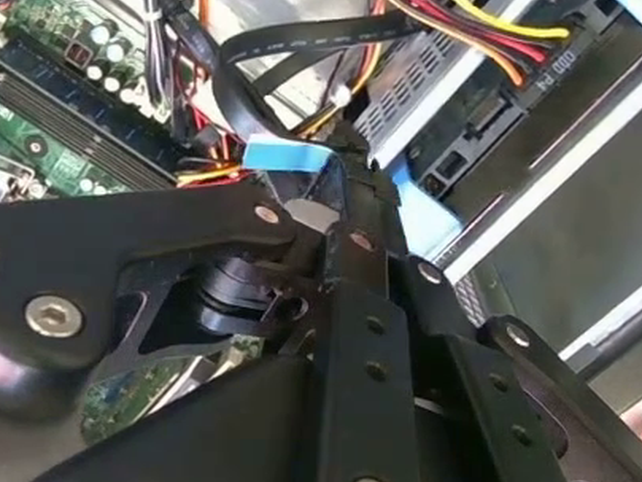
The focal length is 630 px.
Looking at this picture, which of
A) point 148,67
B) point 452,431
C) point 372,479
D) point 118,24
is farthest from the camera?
point 118,24

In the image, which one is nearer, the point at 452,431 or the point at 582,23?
the point at 452,431

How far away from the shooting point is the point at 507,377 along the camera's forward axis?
0.095 m

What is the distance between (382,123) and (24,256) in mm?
140

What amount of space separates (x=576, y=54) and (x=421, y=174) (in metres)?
0.049

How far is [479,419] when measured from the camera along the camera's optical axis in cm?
8.3

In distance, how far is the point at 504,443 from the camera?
0.262 ft

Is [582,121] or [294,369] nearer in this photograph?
[294,369]

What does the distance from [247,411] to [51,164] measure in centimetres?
28.2

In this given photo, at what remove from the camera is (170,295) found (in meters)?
0.104

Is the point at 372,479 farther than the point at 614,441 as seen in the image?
No

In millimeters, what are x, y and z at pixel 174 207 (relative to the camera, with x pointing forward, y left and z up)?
(101, 24, 5)

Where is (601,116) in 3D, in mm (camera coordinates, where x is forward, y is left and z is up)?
(166, -74, 33)

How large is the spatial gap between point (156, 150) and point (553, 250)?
0.596ft

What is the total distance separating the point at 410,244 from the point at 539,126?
1.85 inches

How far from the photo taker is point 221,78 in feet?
0.797

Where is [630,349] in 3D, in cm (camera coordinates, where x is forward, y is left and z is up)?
(17.9, -8.8, -3.1)

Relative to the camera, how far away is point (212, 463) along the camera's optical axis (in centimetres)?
6.6

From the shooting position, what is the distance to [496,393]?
8.9cm

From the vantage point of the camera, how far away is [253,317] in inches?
4.33

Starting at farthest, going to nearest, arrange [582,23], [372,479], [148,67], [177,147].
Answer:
[177,147] → [148,67] → [582,23] → [372,479]

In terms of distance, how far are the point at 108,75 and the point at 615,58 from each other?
22.1cm

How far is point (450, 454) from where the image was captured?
3.31 inches
